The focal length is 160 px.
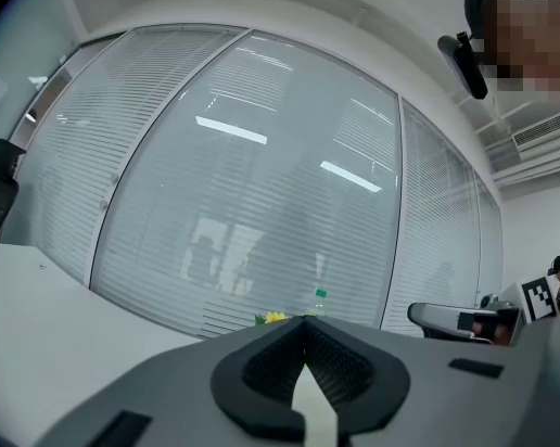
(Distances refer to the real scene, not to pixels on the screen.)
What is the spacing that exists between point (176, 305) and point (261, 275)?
0.279 metres

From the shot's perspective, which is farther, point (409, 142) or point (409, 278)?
point (409, 142)

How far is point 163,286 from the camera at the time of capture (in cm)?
43.0

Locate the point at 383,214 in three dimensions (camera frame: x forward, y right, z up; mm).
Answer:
(598, 428, 42)

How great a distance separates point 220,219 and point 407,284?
781 millimetres

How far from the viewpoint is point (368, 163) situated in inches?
24.73

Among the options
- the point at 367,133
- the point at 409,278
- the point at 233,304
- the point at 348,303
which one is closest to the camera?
the point at 233,304

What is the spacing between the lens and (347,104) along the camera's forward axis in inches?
26.64

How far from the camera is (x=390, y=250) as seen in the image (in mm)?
575

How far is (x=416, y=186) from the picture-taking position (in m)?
0.660

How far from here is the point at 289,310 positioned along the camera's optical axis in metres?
0.481

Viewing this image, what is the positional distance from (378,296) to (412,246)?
29.0cm

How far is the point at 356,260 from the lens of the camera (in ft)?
1.792

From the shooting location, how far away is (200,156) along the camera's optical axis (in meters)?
0.513

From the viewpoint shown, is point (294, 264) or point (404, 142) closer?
point (294, 264)

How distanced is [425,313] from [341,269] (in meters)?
0.415

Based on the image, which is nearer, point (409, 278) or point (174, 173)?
point (174, 173)

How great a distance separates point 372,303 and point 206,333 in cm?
59.4

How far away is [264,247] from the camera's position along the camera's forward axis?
503mm

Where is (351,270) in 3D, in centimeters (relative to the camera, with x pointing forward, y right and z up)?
(53.7, 25.3, -17.0)

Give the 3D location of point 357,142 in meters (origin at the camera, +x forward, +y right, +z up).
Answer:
(0.638, 0.336, 0.366)

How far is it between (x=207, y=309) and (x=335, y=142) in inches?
30.02

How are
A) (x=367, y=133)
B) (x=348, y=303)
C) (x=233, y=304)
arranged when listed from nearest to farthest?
1. (x=233, y=304)
2. (x=348, y=303)
3. (x=367, y=133)
